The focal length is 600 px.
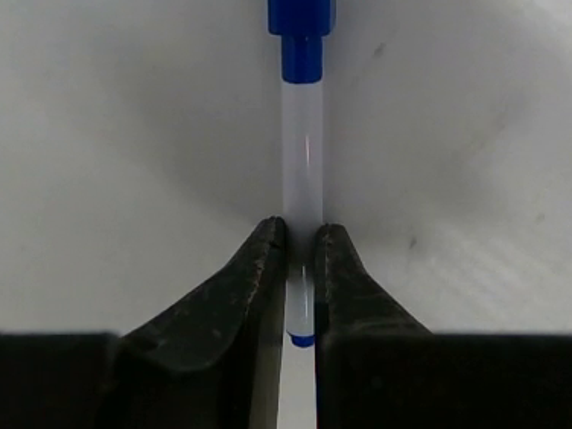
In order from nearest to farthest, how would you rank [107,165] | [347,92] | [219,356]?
[219,356]
[347,92]
[107,165]

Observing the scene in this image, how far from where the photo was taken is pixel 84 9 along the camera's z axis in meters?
0.14

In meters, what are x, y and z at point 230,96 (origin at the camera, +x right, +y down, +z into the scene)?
(-0.013, -0.028, 0.140)

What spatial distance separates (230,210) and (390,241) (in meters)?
0.04

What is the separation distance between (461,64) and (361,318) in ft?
0.22

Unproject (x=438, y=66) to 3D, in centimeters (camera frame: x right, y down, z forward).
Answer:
(3.3, -3.2, 12.6)

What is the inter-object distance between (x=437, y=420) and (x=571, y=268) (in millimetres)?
127

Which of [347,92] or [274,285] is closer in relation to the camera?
[274,285]

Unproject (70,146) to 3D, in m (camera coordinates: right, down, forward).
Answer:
(-0.055, -0.017, 0.155)

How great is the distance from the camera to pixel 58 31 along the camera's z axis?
0.14 meters

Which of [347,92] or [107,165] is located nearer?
[347,92]

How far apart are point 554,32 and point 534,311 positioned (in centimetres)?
7.1

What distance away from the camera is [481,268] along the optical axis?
14.8 centimetres

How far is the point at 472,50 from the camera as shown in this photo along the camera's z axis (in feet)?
0.41

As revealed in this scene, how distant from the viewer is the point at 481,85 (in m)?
0.13

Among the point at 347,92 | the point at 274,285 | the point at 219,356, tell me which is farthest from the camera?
the point at 347,92

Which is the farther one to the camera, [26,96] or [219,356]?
[26,96]

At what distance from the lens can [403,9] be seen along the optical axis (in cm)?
12.2

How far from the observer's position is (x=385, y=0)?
12.2 cm

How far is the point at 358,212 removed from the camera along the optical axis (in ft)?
0.48

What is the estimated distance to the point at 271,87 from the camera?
0.14 metres
